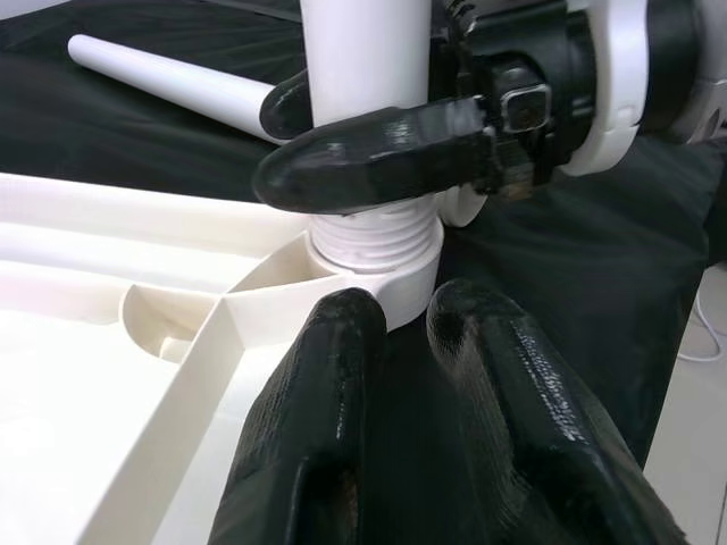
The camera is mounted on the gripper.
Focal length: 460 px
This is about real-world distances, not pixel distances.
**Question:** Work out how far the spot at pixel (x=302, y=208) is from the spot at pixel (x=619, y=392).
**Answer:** 13.8 centimeters.

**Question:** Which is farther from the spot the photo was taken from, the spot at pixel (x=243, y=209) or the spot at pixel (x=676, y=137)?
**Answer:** The spot at pixel (x=243, y=209).

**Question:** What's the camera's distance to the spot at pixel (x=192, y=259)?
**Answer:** 20.5 centimeters.

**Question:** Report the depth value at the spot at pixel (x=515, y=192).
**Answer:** 13.5 centimeters.

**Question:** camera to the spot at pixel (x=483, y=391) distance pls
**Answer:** 7.0 centimeters.

